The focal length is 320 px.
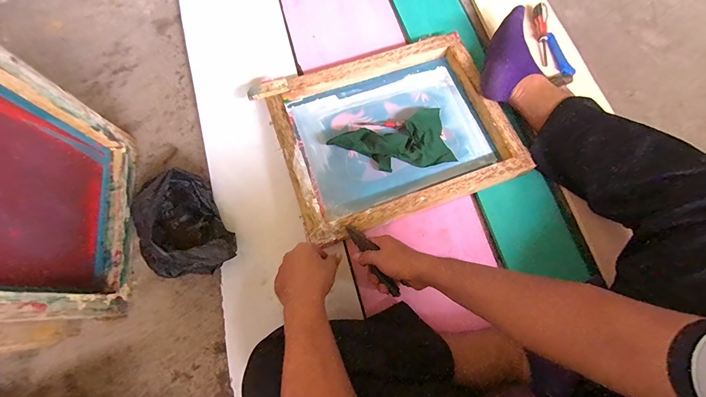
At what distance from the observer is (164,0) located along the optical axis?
797 mm

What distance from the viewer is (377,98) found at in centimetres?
72.5

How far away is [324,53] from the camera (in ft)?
2.496

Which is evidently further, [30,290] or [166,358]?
[166,358]

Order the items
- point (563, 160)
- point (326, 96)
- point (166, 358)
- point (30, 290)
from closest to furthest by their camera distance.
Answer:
point (30, 290)
point (166, 358)
point (563, 160)
point (326, 96)

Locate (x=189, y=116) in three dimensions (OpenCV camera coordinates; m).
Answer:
(-0.360, -0.180, 0.706)

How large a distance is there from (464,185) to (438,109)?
0.185 m

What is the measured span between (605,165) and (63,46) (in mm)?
1147

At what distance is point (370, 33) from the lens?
2.482ft

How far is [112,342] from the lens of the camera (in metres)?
0.566

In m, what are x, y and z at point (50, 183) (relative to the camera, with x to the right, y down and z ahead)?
(-0.468, -0.023, 0.497)

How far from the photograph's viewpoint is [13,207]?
434 mm

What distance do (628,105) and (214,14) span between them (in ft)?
3.165

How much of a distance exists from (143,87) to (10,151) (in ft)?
1.067

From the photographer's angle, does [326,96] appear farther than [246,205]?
Yes

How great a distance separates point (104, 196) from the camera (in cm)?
59.4

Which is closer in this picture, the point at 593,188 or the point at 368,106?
the point at 593,188

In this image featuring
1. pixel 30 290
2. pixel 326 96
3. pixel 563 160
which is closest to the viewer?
pixel 30 290

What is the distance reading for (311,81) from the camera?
2.263 feet

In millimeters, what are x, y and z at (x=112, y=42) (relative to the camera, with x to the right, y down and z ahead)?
(-557, -362, 744)

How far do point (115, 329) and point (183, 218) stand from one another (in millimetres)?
230

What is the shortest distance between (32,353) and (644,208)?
3.509ft

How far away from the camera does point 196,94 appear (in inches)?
27.90
